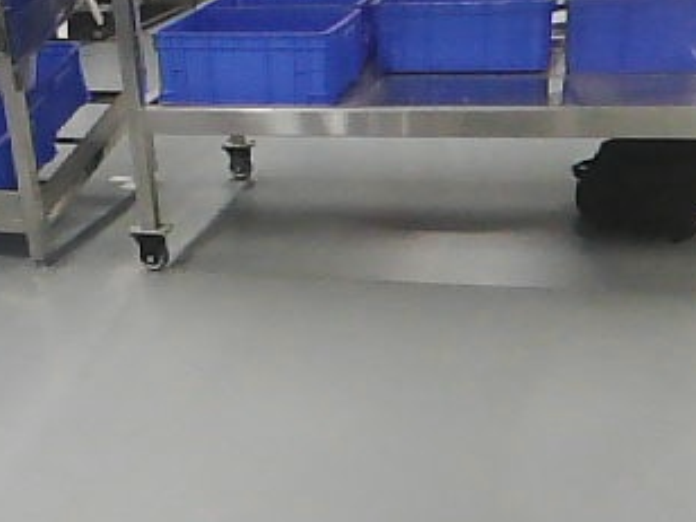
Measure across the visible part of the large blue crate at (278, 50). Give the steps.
True span ≈ 48.6 cm
Edge pixels: (159, 50), (369, 50)
Apparent span = 369 - 159 = 210 px
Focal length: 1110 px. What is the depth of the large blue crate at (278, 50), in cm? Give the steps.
Depth = focal length × true span / apparent span = 1110 × 48.6 / 210 = 256.9 cm
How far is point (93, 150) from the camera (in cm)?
280.9
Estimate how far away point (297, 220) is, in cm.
276.7
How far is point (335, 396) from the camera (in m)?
1.971
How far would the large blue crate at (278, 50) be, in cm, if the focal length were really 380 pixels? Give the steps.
Depth = focal length × true span / apparent span = 380 × 48.6 / 210 = 87.9 cm
